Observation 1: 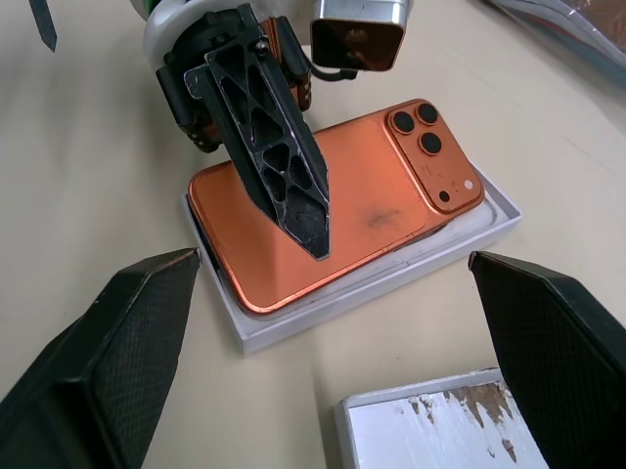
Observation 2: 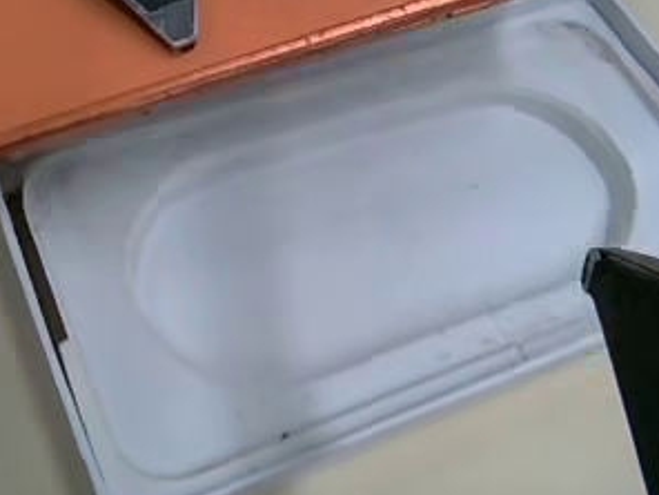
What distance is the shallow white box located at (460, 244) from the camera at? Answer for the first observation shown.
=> Close to 8.8 inches.
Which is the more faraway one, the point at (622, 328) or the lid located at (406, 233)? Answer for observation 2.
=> The lid located at (406, 233), by depth.
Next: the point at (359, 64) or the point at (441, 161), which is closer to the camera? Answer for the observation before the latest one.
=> The point at (359, 64) is in front.
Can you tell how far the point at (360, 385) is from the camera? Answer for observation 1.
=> Its depth is about 7.2 inches.
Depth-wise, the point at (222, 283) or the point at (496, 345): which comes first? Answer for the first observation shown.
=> The point at (496, 345), by the look of it.
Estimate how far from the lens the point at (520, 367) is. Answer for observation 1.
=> 3.1 inches, roughly.
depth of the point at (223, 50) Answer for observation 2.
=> Roughly 6.7 inches from the viewpoint.
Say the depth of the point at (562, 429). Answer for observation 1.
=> About 2.6 inches.
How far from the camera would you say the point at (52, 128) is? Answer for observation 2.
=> It's about 6.4 inches away.
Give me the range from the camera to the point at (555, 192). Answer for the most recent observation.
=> 8.9 inches, roughly.
